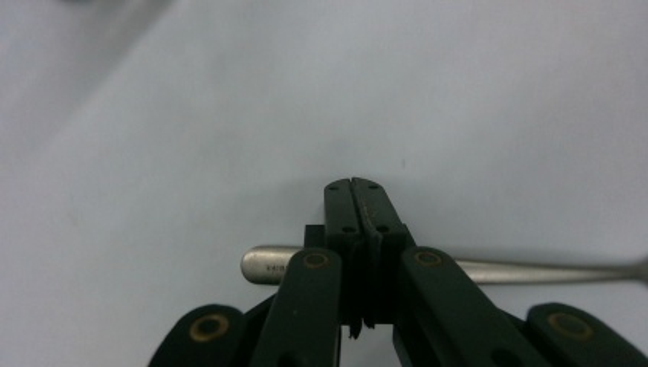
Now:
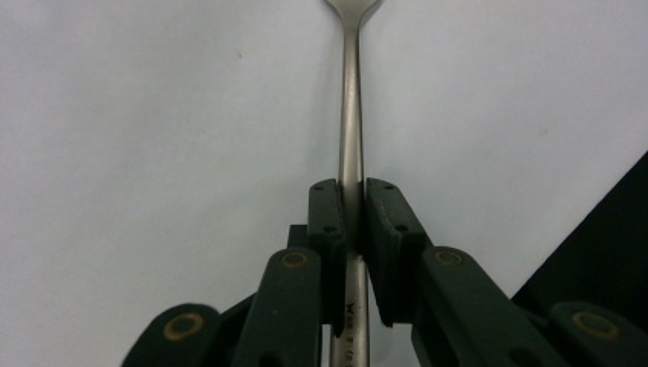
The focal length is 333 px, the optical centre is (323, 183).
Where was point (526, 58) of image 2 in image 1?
out of view
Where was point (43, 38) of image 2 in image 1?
[211, 125]
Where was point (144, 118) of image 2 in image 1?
[295, 216]
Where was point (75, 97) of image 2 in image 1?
[230, 185]
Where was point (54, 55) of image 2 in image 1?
[217, 142]
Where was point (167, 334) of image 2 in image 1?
on the gripper
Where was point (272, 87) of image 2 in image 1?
[434, 203]
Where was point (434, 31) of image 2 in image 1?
[622, 165]
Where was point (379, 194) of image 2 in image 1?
on the gripper
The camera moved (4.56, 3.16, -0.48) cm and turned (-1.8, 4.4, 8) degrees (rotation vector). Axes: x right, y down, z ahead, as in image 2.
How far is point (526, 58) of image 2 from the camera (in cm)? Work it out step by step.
Match in image 1: out of view, so can't triangulate
Depth by eye ~ 11.8 cm
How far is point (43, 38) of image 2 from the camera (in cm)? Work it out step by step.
Match in image 1: (211, 125)
Lens distortion: small
Without the rotation = (211, 125) rotated by (1.8, -4.4, -8) degrees = (173, 131)
Disparity in x = 173 - 43 = 130 px
Pixels from centre = 173 - 323 = -150 px
Depth = (focal length * move right - pixels from centre * move ahead) / disparity = (333 * 4.56 - (-150) * (-0.48)) / 130 = (1518.48 - 72) / 130 = 1446.48 / 130 = 11.1 cm
